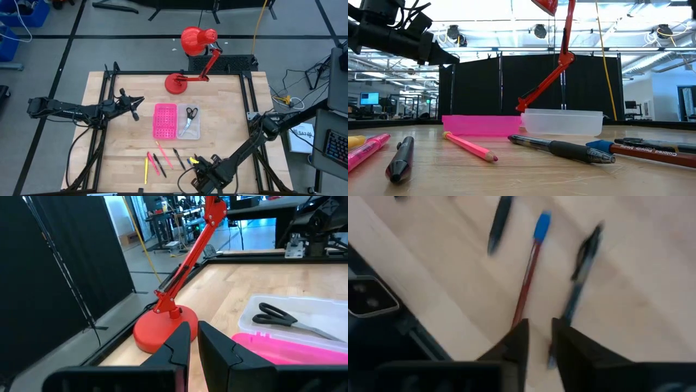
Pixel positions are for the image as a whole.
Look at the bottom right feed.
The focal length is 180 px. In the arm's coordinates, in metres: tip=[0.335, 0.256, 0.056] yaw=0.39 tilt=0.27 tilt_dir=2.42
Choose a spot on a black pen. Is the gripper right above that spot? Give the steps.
Black pen: at (579, 278)
Where the gripper would land: (542, 308)
Gap right in the image ≈ 0.033 m
Gap up in the image ≈ 0.028 m
Image right, in the arm's axes = (cos(yaw), sin(yaw)) = (cos(0.39), sin(0.39)) = (0.925, 0.380)
Image up, in the arm's axes = (-sin(yaw), cos(yaw)) = (-0.380, 0.925)
Move = gap right * image right + gap up * image up = 0.033 * (0.925, 0.380) + 0.028 * (-0.380, 0.925) = (0.020, 0.038) m
Goal = tip + move = (0.335, 0.256) + (0.020, 0.038) = (0.355, 0.294) m
Distance to move = sqrt(0.020^2 + 0.038^2) = 0.043 m
Lined up (within 0.02 m)? 0.043 >= 0.02, so no
